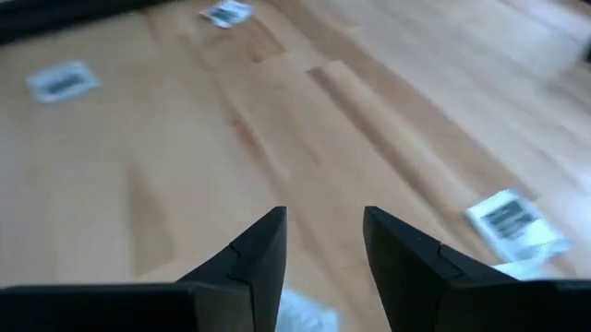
### What's the depth of the small white packet at (65, 81) in this frame? In inches, please.
12 in.

### To center the small white packet at (65, 81) on the gripper's axis, what sideways and vertical motion is required? In inches, please.
Left: 10 in, up: 1 in.

